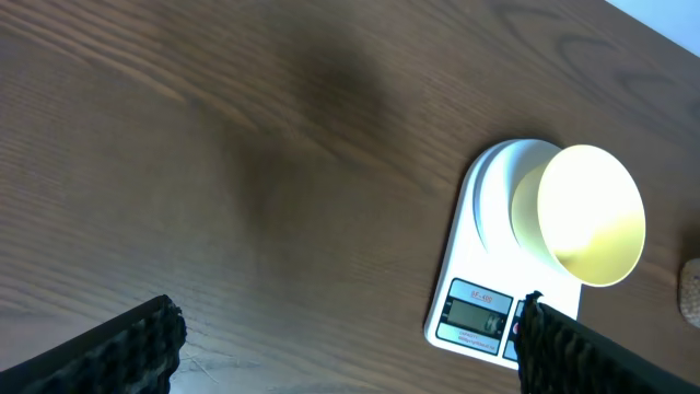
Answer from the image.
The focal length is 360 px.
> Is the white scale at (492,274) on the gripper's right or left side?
right
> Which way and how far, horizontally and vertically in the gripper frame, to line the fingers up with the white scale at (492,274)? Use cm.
right by 12.9 cm and down by 13.6 cm
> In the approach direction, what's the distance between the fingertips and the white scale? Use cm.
19.2 cm
